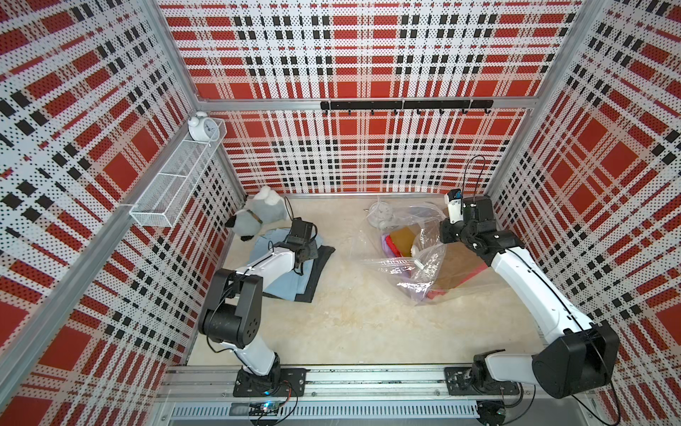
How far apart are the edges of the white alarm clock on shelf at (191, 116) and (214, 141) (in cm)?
9.1
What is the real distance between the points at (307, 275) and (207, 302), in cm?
43.8
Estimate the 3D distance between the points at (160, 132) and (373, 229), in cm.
79.3
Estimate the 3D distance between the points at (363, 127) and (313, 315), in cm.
71.9
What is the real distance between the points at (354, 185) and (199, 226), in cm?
67.7
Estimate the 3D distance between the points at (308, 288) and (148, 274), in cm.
45.6
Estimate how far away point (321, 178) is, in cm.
123.2
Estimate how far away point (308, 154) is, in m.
1.122
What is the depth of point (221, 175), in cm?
111.3
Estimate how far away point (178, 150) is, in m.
0.784
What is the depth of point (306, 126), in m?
1.014
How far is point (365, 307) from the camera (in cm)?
89.8
